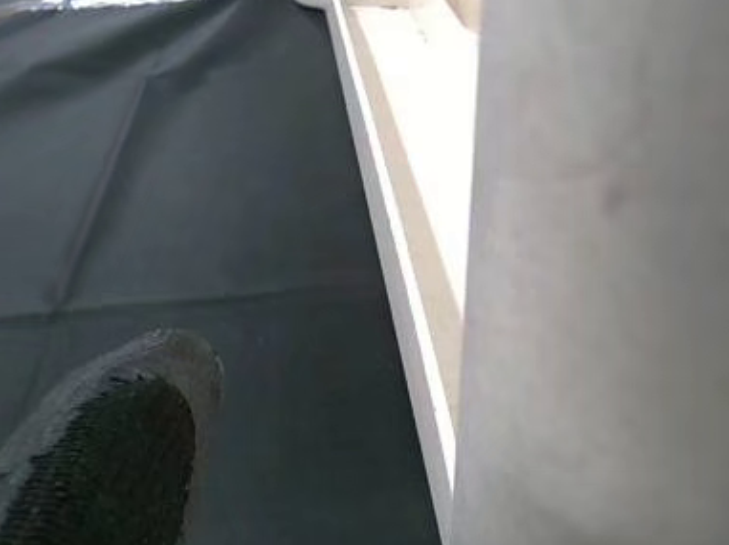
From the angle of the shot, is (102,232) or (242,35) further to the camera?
(242,35)

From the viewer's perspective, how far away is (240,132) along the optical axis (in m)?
0.39

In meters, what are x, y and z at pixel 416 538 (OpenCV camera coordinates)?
(0.013, 0.065, 0.195)

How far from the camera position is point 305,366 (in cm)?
24.9

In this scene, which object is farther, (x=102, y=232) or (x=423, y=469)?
(x=102, y=232)

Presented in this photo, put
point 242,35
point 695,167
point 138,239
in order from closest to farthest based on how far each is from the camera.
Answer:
point 695,167 → point 138,239 → point 242,35

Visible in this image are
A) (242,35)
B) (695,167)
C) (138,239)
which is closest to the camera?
(695,167)

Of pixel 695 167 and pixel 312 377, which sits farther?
pixel 312 377

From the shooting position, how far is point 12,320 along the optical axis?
28.0 centimetres

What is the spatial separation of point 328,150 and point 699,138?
1.012 ft

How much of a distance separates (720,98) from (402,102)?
0.31 meters

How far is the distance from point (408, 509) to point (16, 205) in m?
0.23

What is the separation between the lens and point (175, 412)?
0.09m

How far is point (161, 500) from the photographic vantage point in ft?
0.27

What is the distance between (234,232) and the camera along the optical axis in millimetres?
317

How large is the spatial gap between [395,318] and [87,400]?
0.591 feet

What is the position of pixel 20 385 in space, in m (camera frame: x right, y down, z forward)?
(-0.105, 0.035, 0.252)

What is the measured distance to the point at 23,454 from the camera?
0.241 ft

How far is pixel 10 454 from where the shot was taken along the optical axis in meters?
0.07

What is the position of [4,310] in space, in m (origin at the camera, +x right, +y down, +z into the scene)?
(-0.124, 0.013, 0.284)

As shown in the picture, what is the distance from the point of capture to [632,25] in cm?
6.7

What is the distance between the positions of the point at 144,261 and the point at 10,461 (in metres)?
0.24
